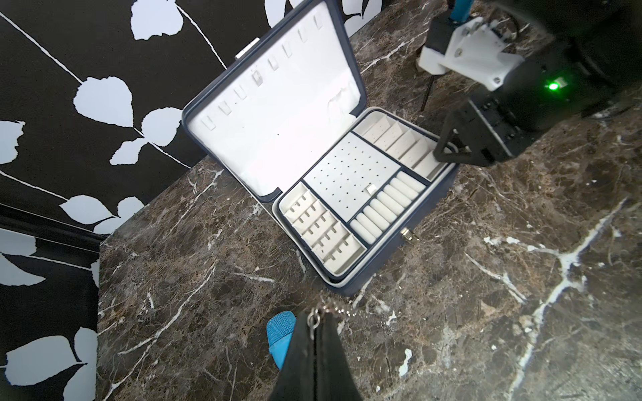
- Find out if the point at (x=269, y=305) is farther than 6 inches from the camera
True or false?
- true
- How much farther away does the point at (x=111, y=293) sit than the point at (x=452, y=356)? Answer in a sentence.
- From the camera, the point at (x=111, y=293) is more distant than the point at (x=452, y=356) by 9.0 inches.
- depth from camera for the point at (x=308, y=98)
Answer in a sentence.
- In this image, the depth of the point at (x=308, y=98) is roughly 13.2 inches.
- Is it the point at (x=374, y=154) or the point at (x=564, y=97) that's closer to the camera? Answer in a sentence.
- Of the point at (x=374, y=154) and the point at (x=564, y=97), the lower depth value goes to the point at (x=564, y=97).
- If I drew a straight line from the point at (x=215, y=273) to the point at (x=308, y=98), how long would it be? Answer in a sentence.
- The distance separating the point at (x=215, y=273) and the point at (x=308, y=98) is roughly 13.1 inches.
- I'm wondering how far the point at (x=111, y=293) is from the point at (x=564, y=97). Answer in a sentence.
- The real-world distance between the point at (x=564, y=97) and the point at (x=111, y=293) is approximately 29.4 inches.
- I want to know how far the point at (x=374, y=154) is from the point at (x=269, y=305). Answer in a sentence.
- The direct distance between the point at (x=374, y=154) and the point at (x=269, y=305) works out to 10.7 inches.
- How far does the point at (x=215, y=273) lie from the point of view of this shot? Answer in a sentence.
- From the lens, the point at (x=215, y=273) is about 16.4 inches away.
